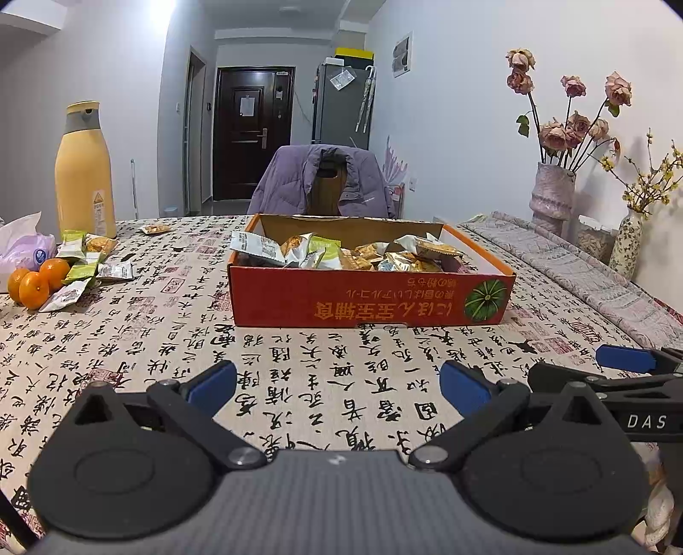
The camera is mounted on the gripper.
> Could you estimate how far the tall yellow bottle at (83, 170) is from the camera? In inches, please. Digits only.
18
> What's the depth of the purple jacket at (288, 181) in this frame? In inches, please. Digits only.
50
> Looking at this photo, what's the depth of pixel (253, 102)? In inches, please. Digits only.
158
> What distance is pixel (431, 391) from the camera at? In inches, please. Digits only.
10
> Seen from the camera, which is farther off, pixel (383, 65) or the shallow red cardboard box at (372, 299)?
pixel (383, 65)
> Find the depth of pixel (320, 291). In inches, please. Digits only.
12
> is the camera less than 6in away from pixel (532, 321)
No.
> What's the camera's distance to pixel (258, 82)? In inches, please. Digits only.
154
